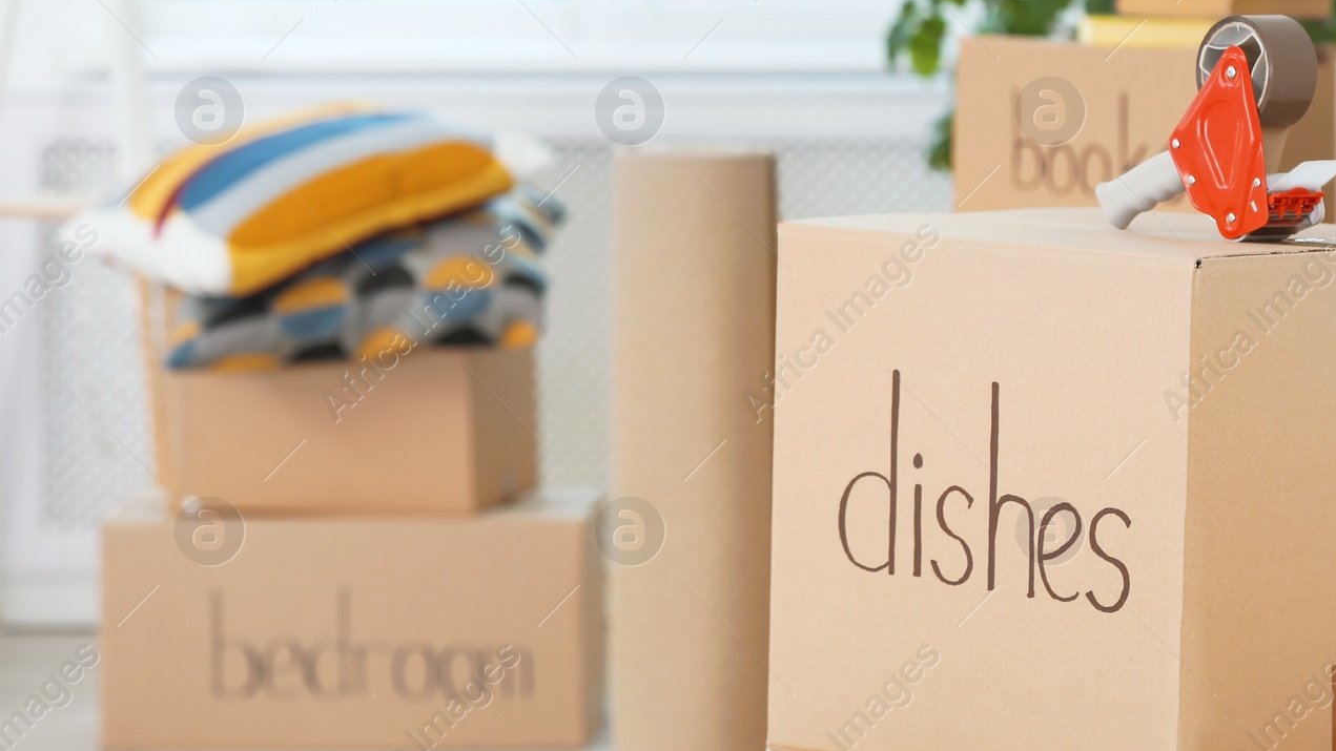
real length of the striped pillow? Roughly 0.49 m.
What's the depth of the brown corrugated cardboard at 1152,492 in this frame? Roughly 1.77 m.
